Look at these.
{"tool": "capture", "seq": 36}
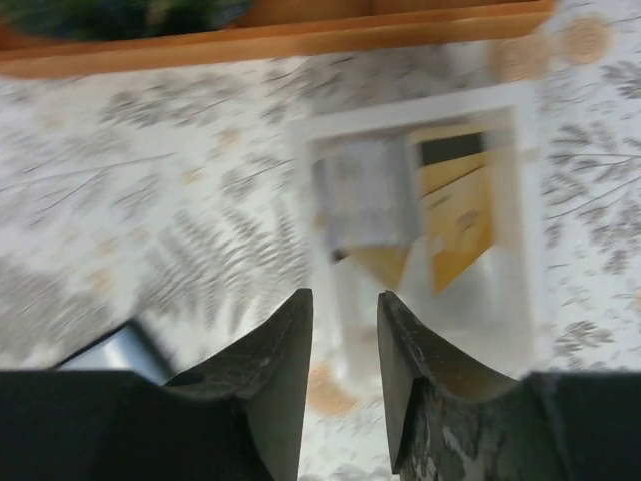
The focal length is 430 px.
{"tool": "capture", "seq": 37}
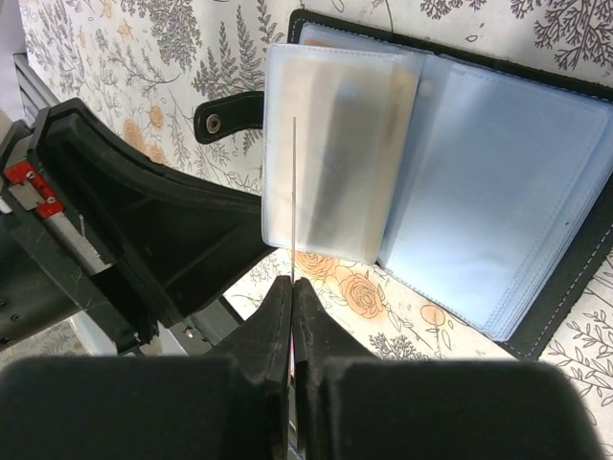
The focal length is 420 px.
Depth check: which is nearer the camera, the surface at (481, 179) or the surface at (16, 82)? the surface at (481, 179)
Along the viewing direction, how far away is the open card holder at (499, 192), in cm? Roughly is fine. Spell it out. fifteen centimetres
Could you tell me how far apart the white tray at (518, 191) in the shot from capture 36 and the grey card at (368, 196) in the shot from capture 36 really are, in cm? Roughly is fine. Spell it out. ten centimetres
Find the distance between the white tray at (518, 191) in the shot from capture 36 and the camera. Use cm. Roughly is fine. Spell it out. twenty-eight centimetres
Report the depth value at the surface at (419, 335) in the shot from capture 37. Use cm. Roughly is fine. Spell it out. twenty-one centimetres
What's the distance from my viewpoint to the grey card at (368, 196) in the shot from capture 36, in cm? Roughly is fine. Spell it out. twenty-nine centimetres
